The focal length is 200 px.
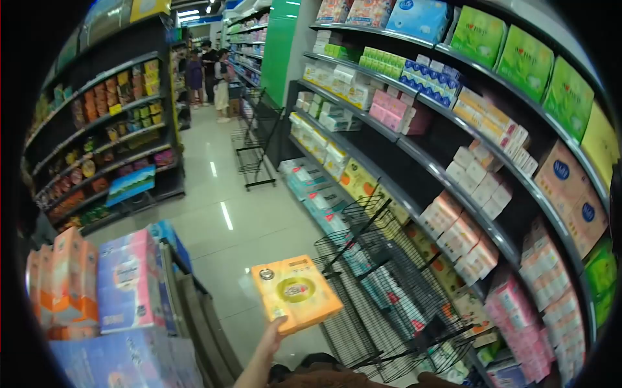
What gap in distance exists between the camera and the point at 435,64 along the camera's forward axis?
0.670 m

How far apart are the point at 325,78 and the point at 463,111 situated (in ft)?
3.945

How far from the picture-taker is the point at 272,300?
565mm

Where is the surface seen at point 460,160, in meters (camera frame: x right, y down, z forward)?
(0.707, -0.243, 0.807)

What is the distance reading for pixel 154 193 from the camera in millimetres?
1716

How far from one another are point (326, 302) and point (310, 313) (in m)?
0.077

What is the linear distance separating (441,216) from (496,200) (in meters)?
0.330

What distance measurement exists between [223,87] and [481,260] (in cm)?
492.0

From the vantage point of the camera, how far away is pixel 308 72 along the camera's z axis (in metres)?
1.651

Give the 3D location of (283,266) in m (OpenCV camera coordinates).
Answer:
(-0.140, 0.217, 0.716)

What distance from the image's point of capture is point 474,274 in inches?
29.84

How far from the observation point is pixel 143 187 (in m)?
1.395

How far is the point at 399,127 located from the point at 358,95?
1.313 feet

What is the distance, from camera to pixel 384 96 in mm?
1043

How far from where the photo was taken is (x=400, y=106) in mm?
1004

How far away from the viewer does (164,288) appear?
511 mm

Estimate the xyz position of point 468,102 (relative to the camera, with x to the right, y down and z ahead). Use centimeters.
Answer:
(72.2, -52.1, 66.5)
